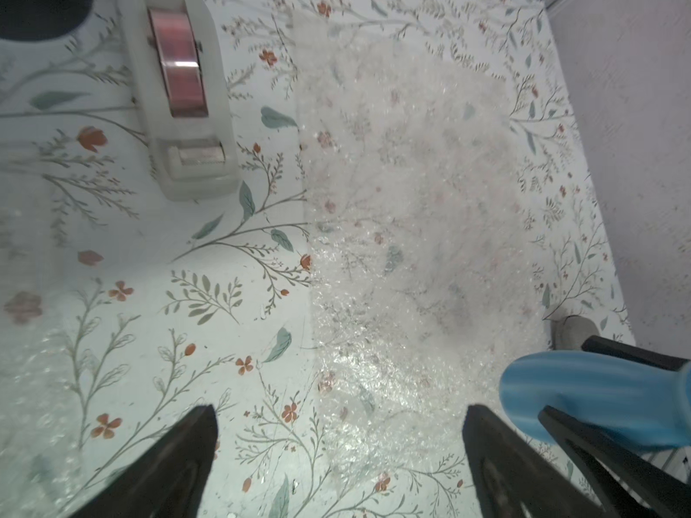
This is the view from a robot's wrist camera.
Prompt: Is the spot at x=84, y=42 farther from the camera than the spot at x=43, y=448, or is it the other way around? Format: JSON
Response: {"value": "spot at x=84, y=42"}

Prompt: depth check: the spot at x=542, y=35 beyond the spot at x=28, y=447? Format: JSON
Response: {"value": true}

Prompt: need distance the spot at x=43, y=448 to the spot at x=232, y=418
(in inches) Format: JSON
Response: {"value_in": 3.8}

